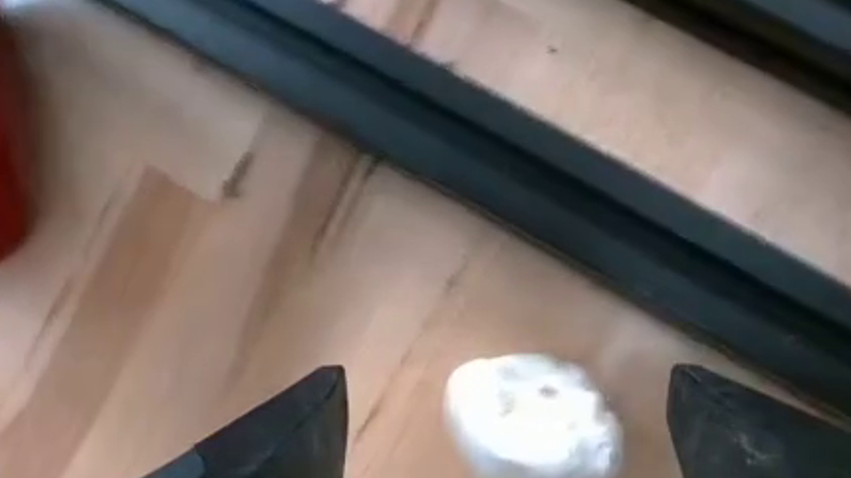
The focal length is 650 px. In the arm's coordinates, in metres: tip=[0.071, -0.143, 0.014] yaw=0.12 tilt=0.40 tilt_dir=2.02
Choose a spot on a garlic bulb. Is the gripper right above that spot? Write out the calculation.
Garlic bulb: pixel (532, 435)
Spot straight below the gripper: (526, 383)
Offset right in the image ≈ 0.002 m
Offset up in the image ≈ -0.009 m
Image right, in the arm's axes = (cos(yaw), sin(yaw)) = (cos(0.12), sin(0.12)) = (0.993, 0.120)
Image up, in the arm's axes = (-sin(yaw), cos(yaw)) = (-0.120, 0.993)
Move = offset right × image right + offset up × image up = 0.002 × (0.993, 0.120) + (-0.009) × (-0.120, 0.993) = (0.003, -0.009) m
Goal = tip + move = (0.071, -0.143) + (0.003, -0.009) = (0.074, -0.152) m
Length of the move = √(0.003² + (-0.009)²) = 0.009 m
Lined up (within 0.02 m)? 0.009 < 0.02, so yes
